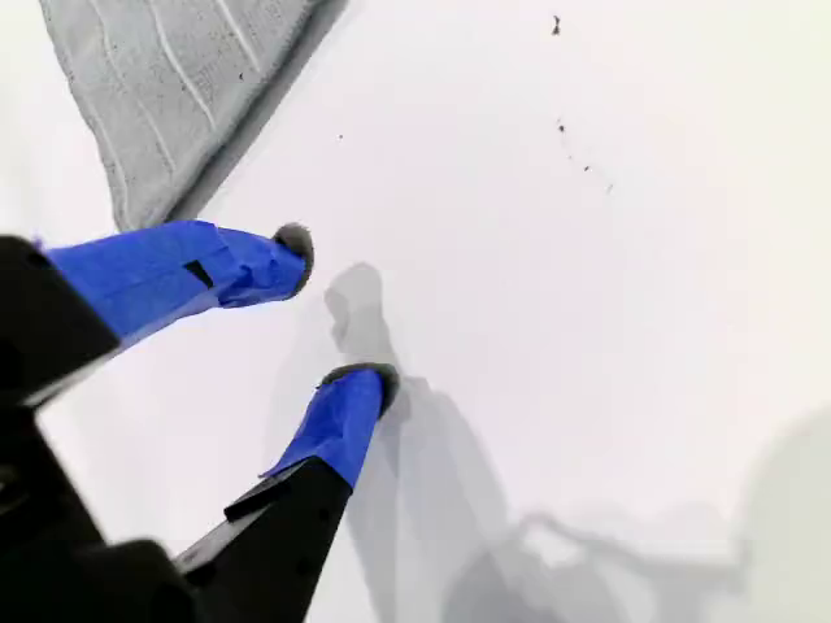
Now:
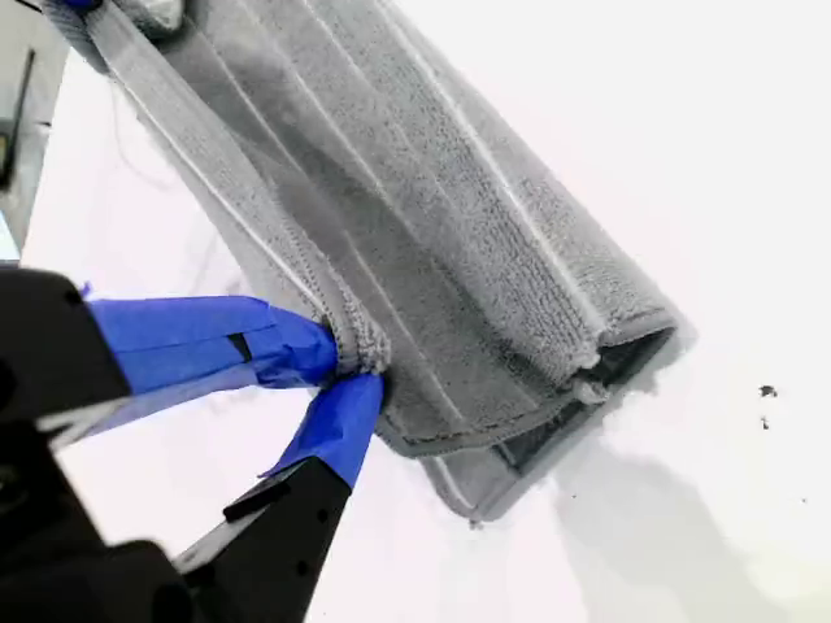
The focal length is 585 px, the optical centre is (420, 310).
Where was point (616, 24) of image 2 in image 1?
out of view
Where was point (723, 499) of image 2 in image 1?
[541, 207]
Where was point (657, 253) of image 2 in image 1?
out of view
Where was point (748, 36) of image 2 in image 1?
out of view
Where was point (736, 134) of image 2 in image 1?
out of view
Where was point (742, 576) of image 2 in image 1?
[532, 302]
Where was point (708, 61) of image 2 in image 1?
out of view
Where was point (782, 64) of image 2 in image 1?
out of view
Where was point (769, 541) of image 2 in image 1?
[573, 261]
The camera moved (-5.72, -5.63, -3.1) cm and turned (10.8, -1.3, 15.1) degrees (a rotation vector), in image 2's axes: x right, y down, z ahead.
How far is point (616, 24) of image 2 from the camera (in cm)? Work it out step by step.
In image 1: out of view, so can't triangulate
Depth by eye ≈ 17.3 cm
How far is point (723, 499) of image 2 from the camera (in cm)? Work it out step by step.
In image 1: (541, 207)
Lens distortion: small
Without the rotation = (541, 207) rotated by (-10.8, 1.3, -15.1) degrees = (536, 288)
Parallax in y = 288 - 499 = -211 px
Pixels from centre = 288 - 310 = -22 px
Depth = (focal length * move down - pixels from centre * move ahead) / parallax = (585 * (-5.63) - (-22) * (-3.1)) / (-211) = (-3293.55 - 68.2) / (-211) = -3361.75 / (-211) = 15.9 cm
